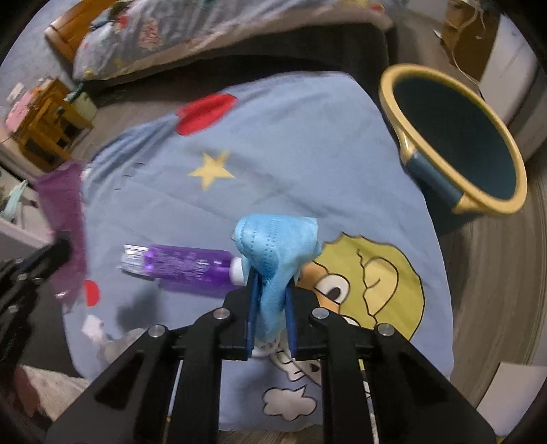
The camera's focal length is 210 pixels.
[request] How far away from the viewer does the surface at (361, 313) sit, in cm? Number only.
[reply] 14.6
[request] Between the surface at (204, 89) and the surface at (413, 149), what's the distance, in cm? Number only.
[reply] 77.2
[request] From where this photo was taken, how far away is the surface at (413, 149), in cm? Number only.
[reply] 15.8
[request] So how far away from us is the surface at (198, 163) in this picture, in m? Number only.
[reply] 0.227
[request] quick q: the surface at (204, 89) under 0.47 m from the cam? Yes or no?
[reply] No.
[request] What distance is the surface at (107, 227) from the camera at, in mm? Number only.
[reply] 224
